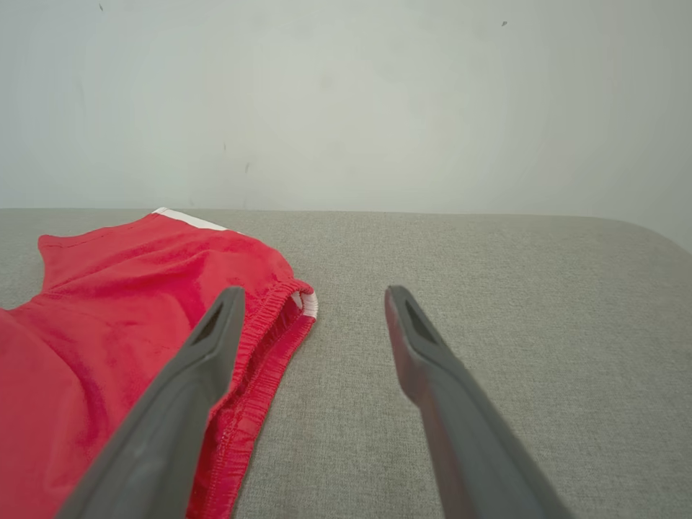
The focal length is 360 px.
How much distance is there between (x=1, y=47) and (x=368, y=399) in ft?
2.488

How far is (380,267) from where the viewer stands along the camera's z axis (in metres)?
0.318

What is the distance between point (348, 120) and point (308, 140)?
0.069m

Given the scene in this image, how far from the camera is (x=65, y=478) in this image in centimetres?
15.2

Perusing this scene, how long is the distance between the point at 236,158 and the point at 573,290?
0.496m

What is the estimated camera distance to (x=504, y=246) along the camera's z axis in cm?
36.1

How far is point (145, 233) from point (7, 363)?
0.556 feet

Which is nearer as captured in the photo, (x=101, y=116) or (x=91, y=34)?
(x=91, y=34)

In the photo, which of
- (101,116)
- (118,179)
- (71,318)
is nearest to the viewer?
(71,318)

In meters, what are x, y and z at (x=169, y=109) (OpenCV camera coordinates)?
(-0.278, -0.237, 0.535)

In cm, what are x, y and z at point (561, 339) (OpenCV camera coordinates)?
(15.0, 5.6, 25.3)

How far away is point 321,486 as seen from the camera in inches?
6.85

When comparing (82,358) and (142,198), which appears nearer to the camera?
(82,358)

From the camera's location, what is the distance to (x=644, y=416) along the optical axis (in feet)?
0.668

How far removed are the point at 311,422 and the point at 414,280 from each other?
15.0 cm

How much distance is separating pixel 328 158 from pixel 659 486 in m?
0.508

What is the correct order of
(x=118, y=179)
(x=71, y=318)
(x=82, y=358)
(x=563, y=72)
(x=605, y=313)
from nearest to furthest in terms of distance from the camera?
(x=82, y=358) < (x=71, y=318) < (x=605, y=313) < (x=563, y=72) < (x=118, y=179)

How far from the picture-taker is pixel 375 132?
21.05 inches

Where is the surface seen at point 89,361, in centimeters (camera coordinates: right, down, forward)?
(-16.2, 6.5, 21.1)

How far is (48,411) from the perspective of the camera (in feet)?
0.631

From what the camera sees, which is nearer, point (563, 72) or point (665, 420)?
point (665, 420)

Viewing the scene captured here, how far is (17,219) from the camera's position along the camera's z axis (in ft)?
1.354

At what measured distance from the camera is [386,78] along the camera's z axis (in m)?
0.494
